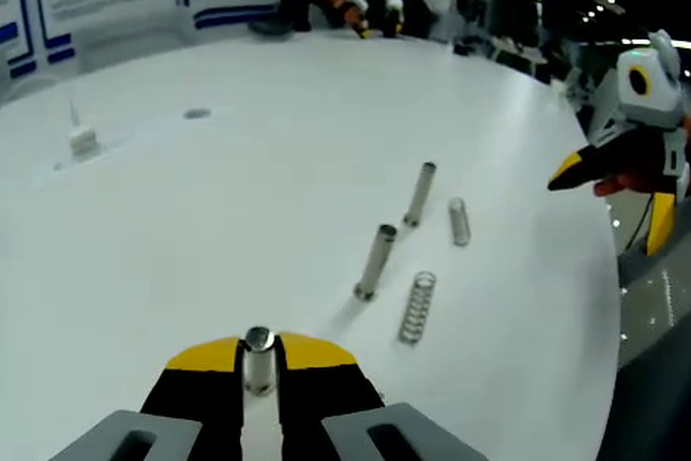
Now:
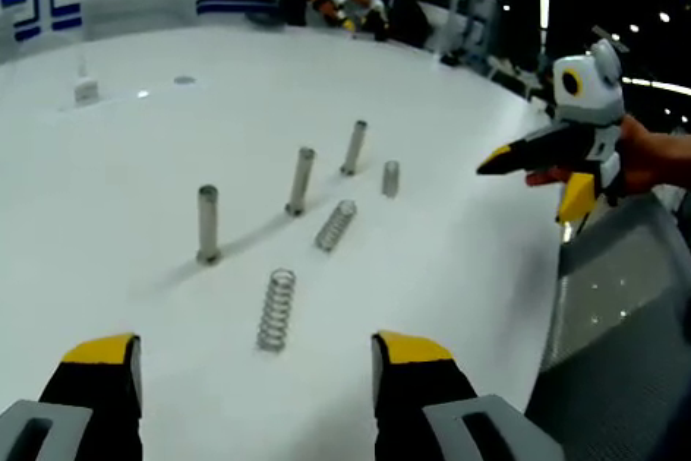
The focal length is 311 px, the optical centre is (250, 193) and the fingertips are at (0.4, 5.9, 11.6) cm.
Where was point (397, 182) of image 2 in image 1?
[467, 225]
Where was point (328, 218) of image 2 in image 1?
[407, 301]
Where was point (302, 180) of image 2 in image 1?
[379, 259]
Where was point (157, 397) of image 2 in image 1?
out of view
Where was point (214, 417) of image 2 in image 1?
out of view
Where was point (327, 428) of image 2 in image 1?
out of view
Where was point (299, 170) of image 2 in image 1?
[376, 249]
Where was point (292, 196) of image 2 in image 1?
[363, 276]
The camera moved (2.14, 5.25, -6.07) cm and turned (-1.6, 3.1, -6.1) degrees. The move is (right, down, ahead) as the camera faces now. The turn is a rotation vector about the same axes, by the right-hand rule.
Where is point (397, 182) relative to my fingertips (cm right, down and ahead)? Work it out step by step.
Same point in image 1: (467, 225)
Lens distortion: too large to triangulate
Depth by eye ≈ 29.2 cm
Right of the camera ≈ 14.9 cm
Down from the camera ≈ -1.2 cm
From the fingertips = (right, down, depth) − fingertips = (14.9, -1.2, 29.2) − (0.4, 5.9, 11.6) = (14.5, -7.1, 17.6) cm
Between the fingers? no
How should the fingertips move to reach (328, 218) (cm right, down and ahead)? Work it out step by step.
Same point in image 1: (407, 301)
Lens distortion: too large to triangulate
Depth by eye ≈ 24.0 cm
Right of the camera = (x − centre x) × depth ÷ focal length = (328 − 250) × 24.0 ÷ 311 = 6.0 cm
Down from the camera = (y − centre y) × depth ÷ focal length = (218 − 193) × 24.0 ÷ 311 = 1.9 cm
From the fingertips = (right, down, depth) − fingertips = (6.0, 1.9, 24.0) − (0.4, 5.9, 11.6) = (5.6, -4.0, 12.4) cm
Between the fingers? no
